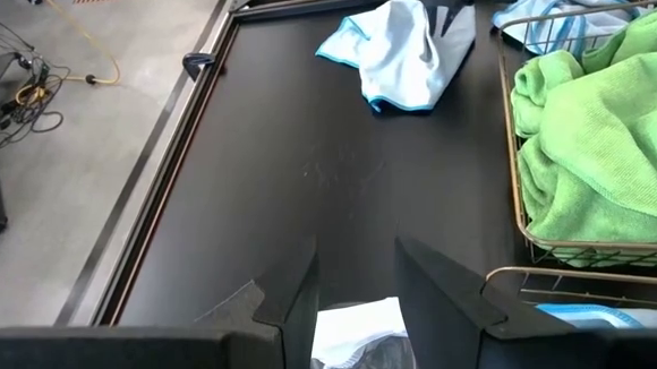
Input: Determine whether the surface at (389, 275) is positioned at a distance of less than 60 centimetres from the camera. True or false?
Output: true
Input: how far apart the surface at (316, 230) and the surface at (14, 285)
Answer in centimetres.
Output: Best guess: 209.6 centimetres.
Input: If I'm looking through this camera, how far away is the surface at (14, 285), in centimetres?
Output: It's about 181.6 centimetres away.
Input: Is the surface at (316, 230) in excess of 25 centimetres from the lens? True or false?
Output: true
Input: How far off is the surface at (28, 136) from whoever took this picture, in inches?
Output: It's 95.6 inches away.
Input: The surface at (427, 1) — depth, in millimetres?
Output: It's 511 millimetres away.
